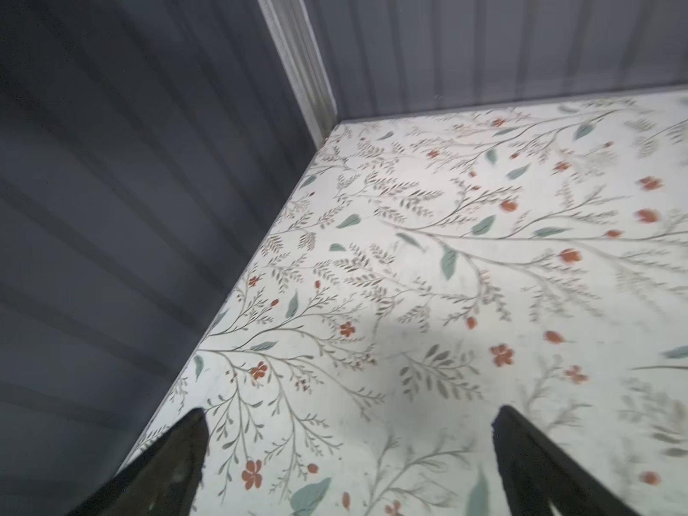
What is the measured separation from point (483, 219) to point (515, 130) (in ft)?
0.538

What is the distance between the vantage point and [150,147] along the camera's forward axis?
12.68 inches

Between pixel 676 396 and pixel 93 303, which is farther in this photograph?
pixel 93 303

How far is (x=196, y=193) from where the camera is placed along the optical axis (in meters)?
0.373

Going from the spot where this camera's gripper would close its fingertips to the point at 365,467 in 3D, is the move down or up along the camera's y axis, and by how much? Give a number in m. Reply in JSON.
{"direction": "down", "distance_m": 0.093}

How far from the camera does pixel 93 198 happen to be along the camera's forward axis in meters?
0.280

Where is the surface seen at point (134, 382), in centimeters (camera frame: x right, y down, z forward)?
(-22.8, 12.6, 32.2)

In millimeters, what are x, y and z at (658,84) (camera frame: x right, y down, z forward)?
(385, -199, 344)

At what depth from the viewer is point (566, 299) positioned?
23.7 centimetres

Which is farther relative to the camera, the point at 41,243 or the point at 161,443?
the point at 41,243

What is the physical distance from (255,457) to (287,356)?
0.262 feet

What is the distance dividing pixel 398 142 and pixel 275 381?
1.196 feet

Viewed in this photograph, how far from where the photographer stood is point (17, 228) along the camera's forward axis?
0.781 feet

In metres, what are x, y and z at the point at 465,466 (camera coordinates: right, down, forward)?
(0.082, 0.131, 0.193)

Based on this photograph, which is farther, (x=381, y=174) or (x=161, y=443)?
(x=381, y=174)

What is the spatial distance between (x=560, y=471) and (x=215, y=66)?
0.468m

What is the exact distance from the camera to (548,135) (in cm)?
36.0

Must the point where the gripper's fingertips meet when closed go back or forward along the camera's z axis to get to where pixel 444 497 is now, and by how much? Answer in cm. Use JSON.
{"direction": "forward", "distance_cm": 9.3}

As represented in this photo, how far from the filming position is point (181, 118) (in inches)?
13.70

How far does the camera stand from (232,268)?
0.424 metres

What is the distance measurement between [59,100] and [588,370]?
1.529ft

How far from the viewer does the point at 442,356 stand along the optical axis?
0.241 metres

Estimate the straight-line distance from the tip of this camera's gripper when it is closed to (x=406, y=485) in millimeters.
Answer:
147

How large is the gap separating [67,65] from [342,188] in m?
0.298

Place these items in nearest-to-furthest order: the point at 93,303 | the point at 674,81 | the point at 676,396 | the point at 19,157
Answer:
1. the point at 676,396
2. the point at 19,157
3. the point at 93,303
4. the point at 674,81

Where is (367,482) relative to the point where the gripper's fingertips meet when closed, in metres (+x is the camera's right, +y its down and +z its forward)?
(0.015, 0.099, 0.113)

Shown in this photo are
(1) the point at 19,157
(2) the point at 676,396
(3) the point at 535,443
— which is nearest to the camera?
(3) the point at 535,443
